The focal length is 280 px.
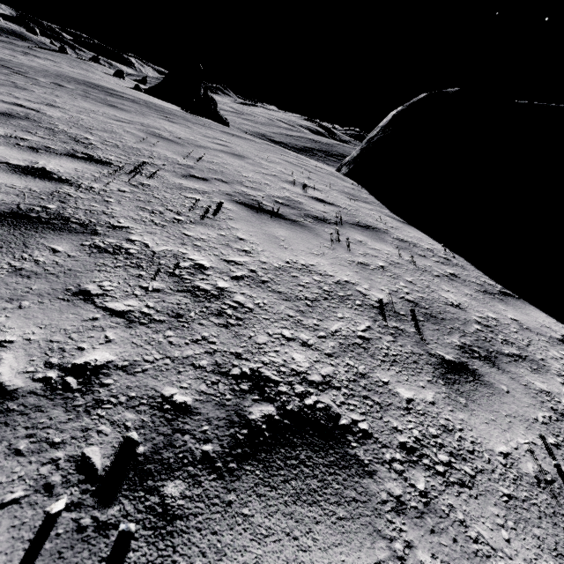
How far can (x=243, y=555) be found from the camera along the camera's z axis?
2.59 feet

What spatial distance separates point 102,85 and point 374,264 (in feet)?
66.4

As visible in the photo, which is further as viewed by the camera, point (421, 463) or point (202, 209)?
point (202, 209)

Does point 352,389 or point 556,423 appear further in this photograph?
point 556,423

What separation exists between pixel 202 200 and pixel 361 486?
3.21m

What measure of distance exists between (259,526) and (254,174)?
5603mm

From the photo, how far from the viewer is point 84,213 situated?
87.7 inches

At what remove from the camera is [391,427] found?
1.32 meters

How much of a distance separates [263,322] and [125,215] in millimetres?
1651

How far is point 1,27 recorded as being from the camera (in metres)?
50.9

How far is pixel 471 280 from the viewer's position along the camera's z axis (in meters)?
3.81

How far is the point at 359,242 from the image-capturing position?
12.4 feet

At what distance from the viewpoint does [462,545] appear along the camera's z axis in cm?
99

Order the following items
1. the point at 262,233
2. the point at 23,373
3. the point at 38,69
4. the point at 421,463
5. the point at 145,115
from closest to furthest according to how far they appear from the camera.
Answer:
the point at 23,373 < the point at 421,463 < the point at 262,233 < the point at 145,115 < the point at 38,69

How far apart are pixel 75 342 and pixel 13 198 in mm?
1711

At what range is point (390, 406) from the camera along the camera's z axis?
143cm

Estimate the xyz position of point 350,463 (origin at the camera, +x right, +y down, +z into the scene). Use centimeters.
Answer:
(27, 72, 111)

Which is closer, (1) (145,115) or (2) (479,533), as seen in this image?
(2) (479,533)

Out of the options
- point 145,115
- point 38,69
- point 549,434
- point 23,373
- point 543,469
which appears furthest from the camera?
point 38,69

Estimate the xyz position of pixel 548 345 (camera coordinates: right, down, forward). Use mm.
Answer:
(2589, 620, 2738)

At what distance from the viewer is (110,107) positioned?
847 centimetres

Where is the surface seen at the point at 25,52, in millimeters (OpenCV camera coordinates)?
(-28156, -25249, 31016)

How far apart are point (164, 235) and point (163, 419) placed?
1.63m
